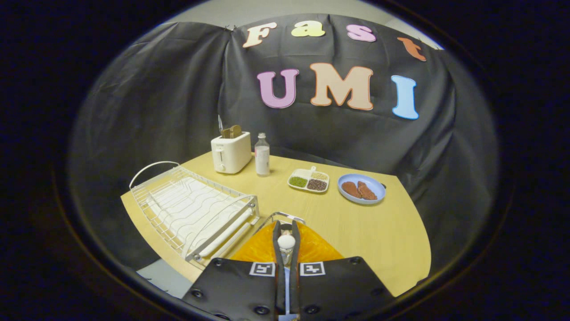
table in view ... Y
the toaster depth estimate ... 0.570 m
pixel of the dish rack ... <191, 209>
